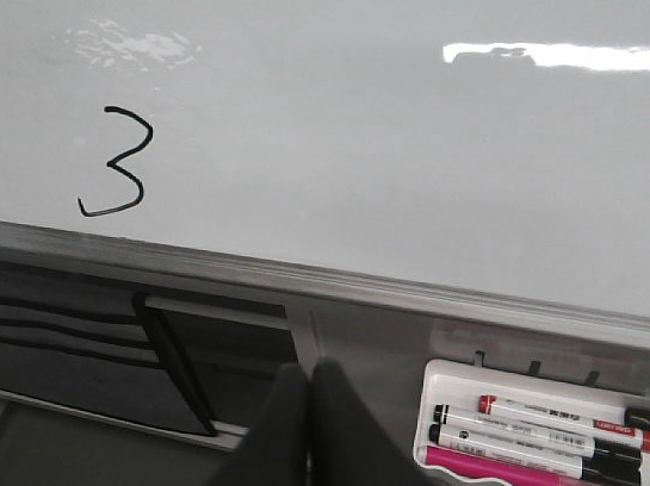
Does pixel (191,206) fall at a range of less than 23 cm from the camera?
No

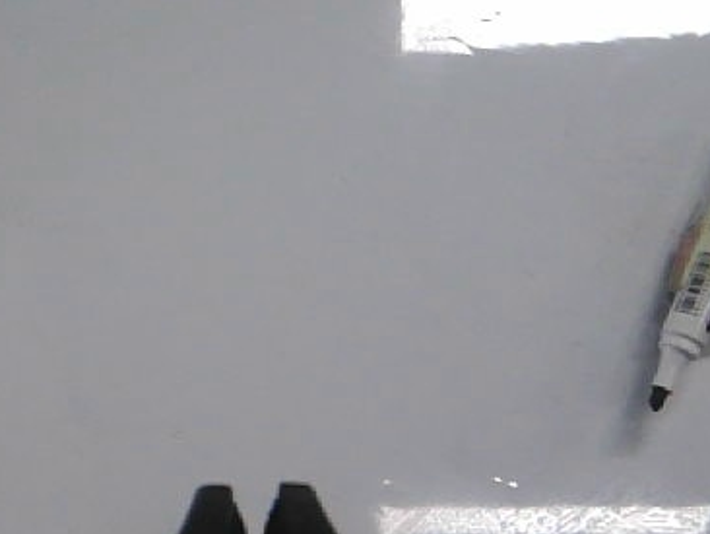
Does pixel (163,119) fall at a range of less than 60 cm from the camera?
Yes

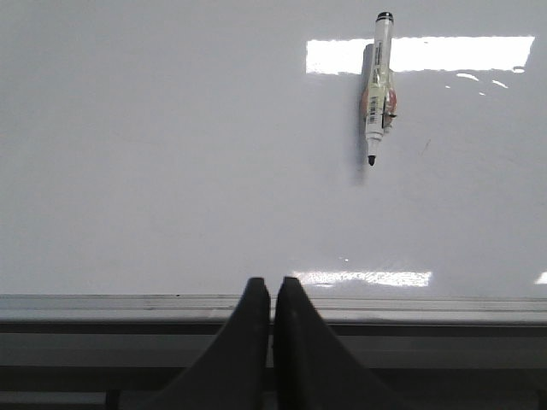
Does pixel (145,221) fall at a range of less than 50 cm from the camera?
Yes

